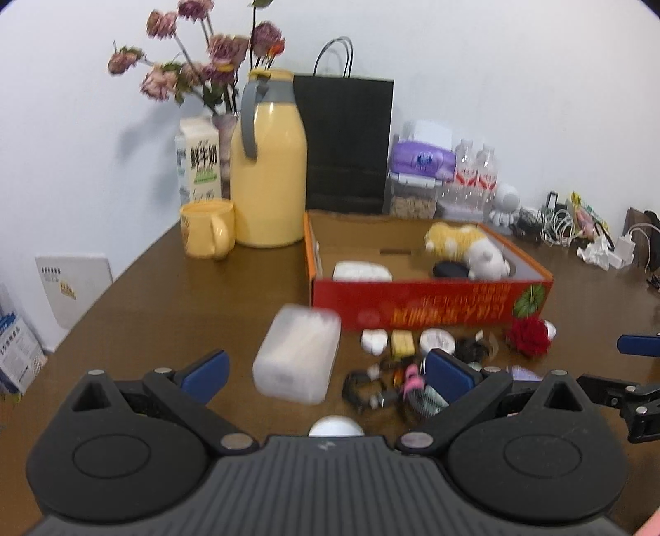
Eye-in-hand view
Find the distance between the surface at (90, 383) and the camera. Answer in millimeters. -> 70
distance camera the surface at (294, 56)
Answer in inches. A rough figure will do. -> 23
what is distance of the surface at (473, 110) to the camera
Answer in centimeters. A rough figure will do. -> 65
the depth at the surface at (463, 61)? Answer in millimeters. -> 584
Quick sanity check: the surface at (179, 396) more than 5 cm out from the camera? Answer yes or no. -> Yes.
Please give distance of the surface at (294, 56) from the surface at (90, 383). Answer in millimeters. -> 756
